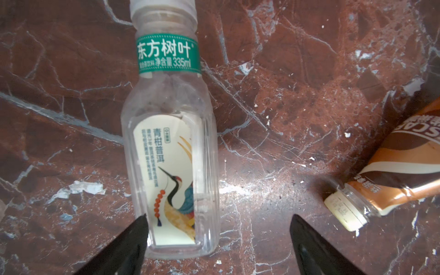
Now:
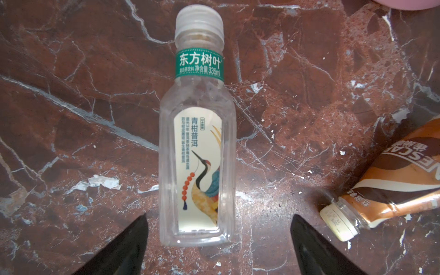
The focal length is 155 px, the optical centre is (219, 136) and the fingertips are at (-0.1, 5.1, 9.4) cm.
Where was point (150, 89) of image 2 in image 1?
[124, 81]
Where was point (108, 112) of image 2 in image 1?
[81, 111]
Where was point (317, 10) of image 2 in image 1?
out of view
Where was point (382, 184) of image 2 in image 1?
[393, 167]
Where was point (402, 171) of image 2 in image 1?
[418, 151]
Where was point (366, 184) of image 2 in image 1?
[375, 168]
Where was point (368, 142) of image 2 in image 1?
[376, 120]
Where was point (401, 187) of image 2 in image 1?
[416, 169]
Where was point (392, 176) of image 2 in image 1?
[406, 156]
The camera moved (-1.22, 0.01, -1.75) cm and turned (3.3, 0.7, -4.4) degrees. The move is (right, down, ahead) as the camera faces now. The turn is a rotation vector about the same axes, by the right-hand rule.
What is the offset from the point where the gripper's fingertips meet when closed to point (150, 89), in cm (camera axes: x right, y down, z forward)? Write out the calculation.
Match in image 1: (124, 81)
Lens distortion: small
Corrected for the turn = (124, 81) rotated by (-3.3, -0.7, 4.4) degrees = (127, 83)
Shift in x = 127 - 150 = -23 px
Pixels from centre = 127 - 219 = -92 px
Depth = (focal length × move right - pixels from centre × move ahead) / shift = (155 × (-1.22) - (-92) × (-1.75)) / (-23) = (-189.1 - 161) / (-23) = -350.1 / (-23) = 15.2 cm
Right of the camera ≈ -6.8 cm
Down from the camera ≈ -4.3 cm
From the fingertips = (right, down, depth) - fingertips = (-6.8, -4.3, 15.2) - (-0.1, 5.1, 9.4) = (-6.7, -9.4, 5.8) cm
Would the fingertips close on that exact spot? no
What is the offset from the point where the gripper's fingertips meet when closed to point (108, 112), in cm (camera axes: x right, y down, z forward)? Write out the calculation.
Match in image 1: (81, 111)
Lens distortion: small
Corrected for the turn = (81, 111) rotated by (-3.3, -0.7, 4.4) degrees = (81, 109)
Shift in x = 81 - 108 = -27 px
Pixels from centre = 81 - 219 = -138 px
Depth = (focal length × move right - pixels from centre × move ahead) / shift = (155 × (-1.22) - (-138) × (-1.75)) / (-27) = (-189.1 - 241.5) / (-27) = -430.6 / (-27) = 15.9 cm
Right of the camera = (x - centre x) × depth / focal length = (108 - 219) × 15.9 / 155 = -11.4 cm
Down from the camera = (y - centre y) × depth / focal length = (112 - 136) × 15.9 / 155 = -2.5 cm
From the fingertips = (right, down, depth) - fingertips = (-11.4, -2.5, 15.9) - (-0.1, 5.1, 9.4) = (-11.3, -7.6, 6.5) cm
Would the fingertips close on that exact spot? no
